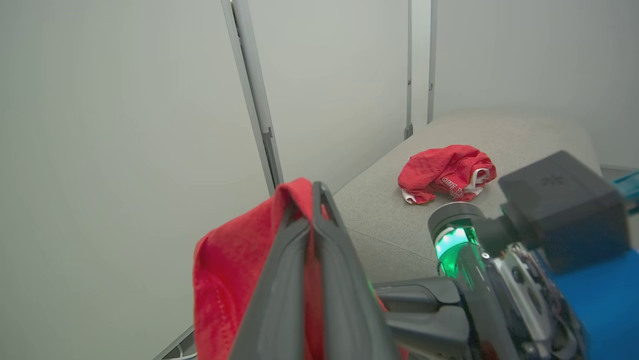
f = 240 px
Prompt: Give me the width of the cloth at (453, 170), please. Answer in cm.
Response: Around 9.3 centimeters, I'd say.

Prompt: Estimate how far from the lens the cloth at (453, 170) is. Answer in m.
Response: 0.490 meters, roughly.

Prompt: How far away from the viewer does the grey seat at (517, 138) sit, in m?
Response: Depth: 0.742 meters.

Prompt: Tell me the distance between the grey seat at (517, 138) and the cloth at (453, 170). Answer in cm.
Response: It's about 44.1 centimeters.

